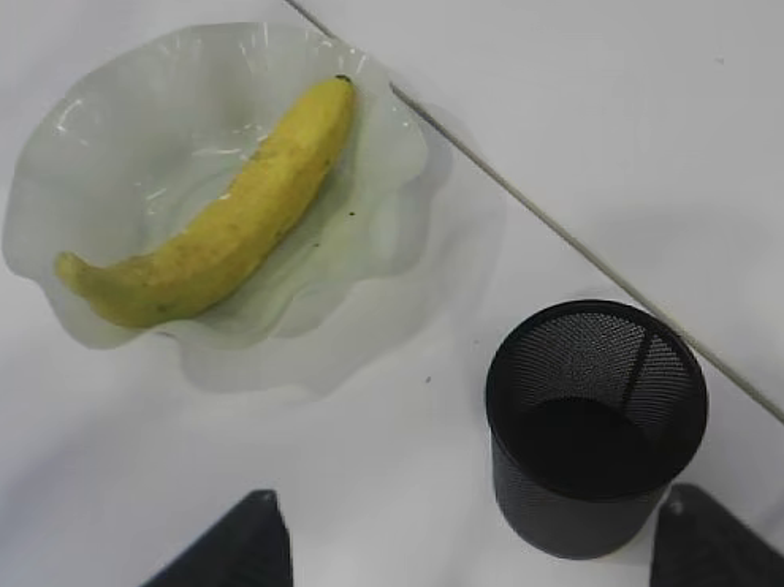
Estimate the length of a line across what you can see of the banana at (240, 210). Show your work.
Actual size ≈ 16.9 cm
Opposite edges: (93, 309), (346, 141)
Size in the image = sqrt((346 - 93)^2 + (309 - 141)^2) = 304 px
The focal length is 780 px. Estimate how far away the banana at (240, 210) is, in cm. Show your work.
Distance = focal length * actual size / size in the image = 780 * 16.9 / 304 = 43.4 cm
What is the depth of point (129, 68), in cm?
45.8
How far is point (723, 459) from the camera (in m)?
0.39
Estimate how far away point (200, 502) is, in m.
0.39
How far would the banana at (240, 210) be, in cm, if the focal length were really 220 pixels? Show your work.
Distance = focal length * actual size / size in the image = 220 * 16.9 / 304 = 12.2 cm
